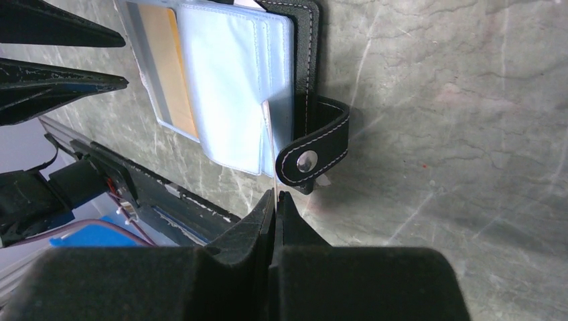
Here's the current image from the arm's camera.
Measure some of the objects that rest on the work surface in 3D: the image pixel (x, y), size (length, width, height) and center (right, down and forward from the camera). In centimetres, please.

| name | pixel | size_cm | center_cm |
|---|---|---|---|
| black leather strap | [330, 141] | [2.8, 1.7, 4.0] | [1.5, -0.7, 12.6] |

